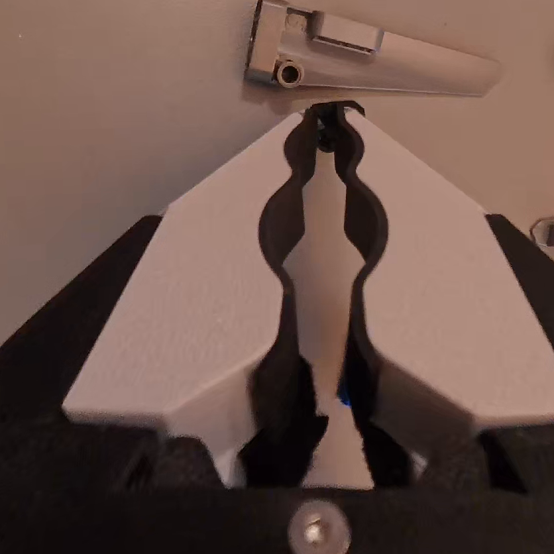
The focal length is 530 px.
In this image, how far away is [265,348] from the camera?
7.5 cm

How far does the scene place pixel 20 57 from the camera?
14.0 centimetres

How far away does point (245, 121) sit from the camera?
15.4cm

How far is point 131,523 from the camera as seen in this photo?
5.8 cm

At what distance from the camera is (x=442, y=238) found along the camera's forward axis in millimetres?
88

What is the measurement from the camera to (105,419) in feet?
0.230

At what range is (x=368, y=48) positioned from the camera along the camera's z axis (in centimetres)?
15.1
